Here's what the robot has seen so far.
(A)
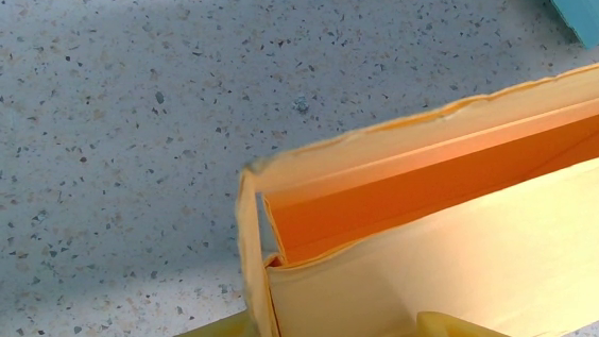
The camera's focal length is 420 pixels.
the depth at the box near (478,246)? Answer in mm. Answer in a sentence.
The camera's distance to the box near (478,246) comes out to 98 mm.

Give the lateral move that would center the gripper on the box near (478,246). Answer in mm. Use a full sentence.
Measured sideways from the fingers, the position of the box near (478,246) is 31 mm to the right.

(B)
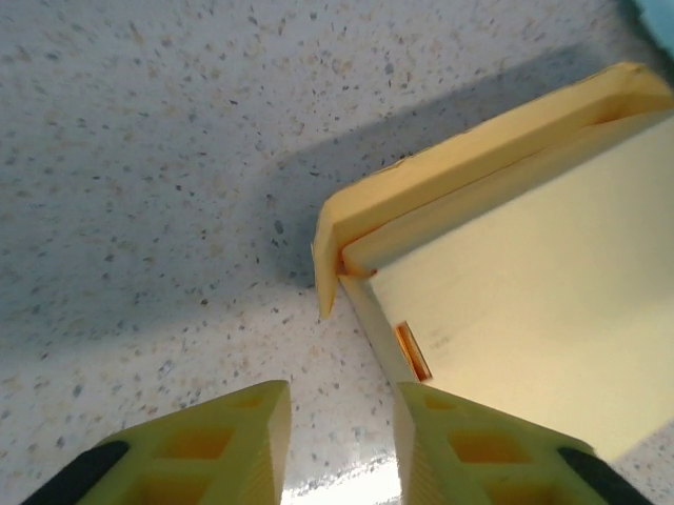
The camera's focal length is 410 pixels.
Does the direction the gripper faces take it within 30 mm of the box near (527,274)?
Nope

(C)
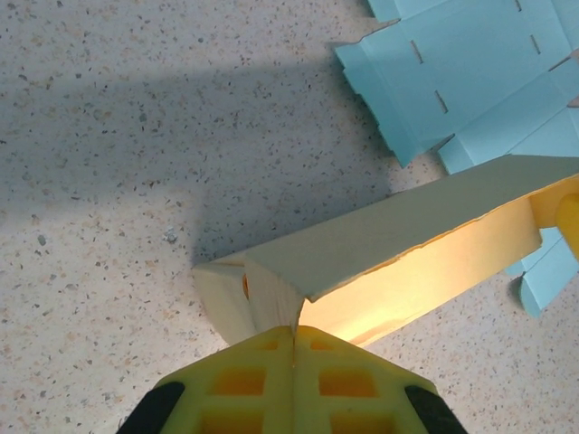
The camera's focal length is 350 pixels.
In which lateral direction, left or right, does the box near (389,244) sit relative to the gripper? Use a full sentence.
With respect to the fingers, the box near (389,244) is located on the right.

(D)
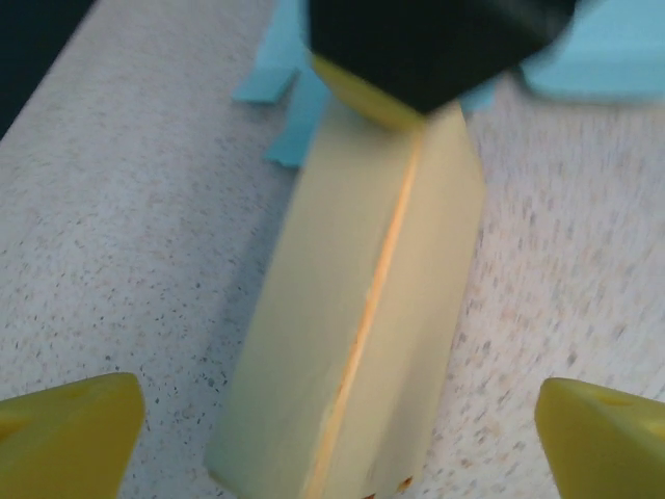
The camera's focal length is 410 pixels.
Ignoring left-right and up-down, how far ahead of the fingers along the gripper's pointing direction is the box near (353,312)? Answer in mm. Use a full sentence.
The approach-axis offset between the TCP and the box near (353,312) is 28 mm.

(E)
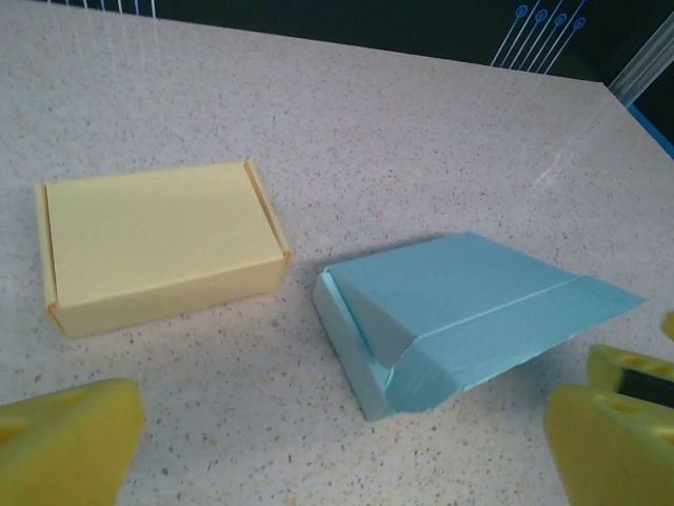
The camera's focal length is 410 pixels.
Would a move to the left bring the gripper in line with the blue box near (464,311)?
Nope

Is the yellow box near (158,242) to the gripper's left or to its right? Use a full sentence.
From the hand's current position, the yellow box near (158,242) is to the left.

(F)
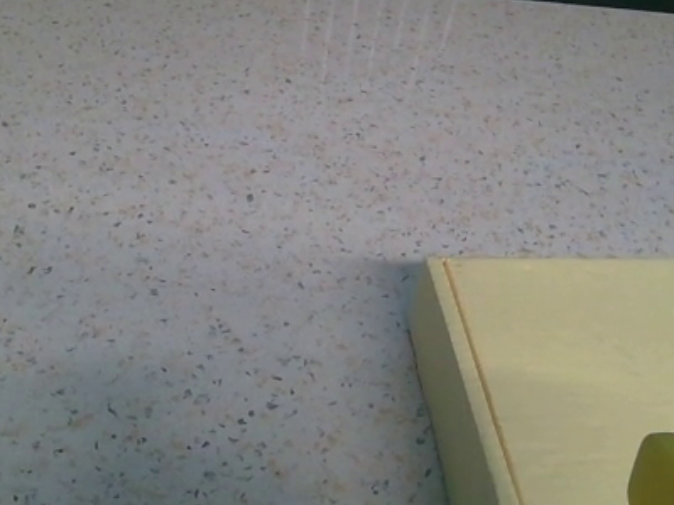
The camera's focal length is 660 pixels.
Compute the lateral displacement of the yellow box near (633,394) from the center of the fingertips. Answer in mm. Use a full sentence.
The side-to-side move that centers the gripper on the yellow box near (633,394) is 100 mm to the right.

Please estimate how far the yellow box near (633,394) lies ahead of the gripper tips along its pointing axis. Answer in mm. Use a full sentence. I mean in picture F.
The remaining forward travel before the fingers are even with the yellow box near (633,394) is 88 mm.

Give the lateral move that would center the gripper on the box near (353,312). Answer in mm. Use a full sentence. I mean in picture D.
The horizontal offset in the image from the tool tip to the box near (353,312) is 4 mm to the right.

